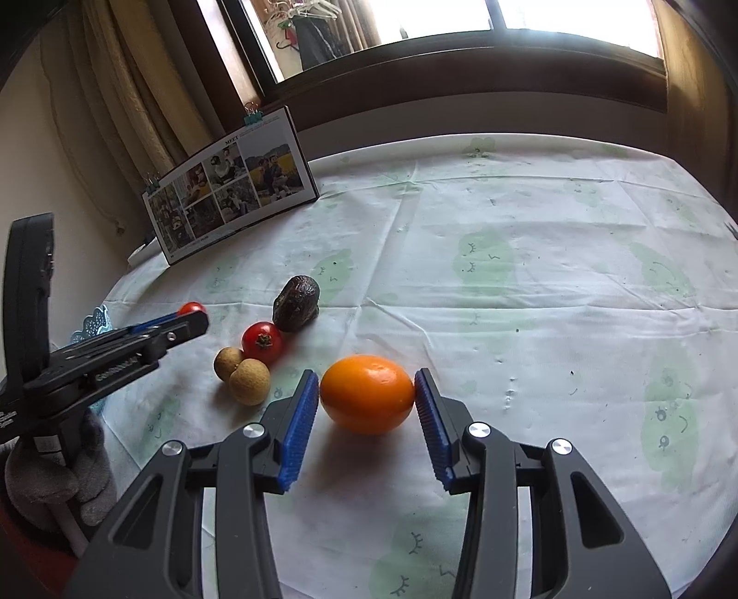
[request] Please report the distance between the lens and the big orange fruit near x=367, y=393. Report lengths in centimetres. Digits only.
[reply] 10.7
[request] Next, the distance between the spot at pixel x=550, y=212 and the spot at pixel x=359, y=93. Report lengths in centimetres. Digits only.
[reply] 58.9
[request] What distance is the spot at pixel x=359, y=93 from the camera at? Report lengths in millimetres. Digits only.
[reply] 556
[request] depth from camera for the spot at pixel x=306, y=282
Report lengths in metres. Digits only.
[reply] 0.188
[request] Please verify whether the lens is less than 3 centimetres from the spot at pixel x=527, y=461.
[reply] No
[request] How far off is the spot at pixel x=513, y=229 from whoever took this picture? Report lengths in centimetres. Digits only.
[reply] 20.0
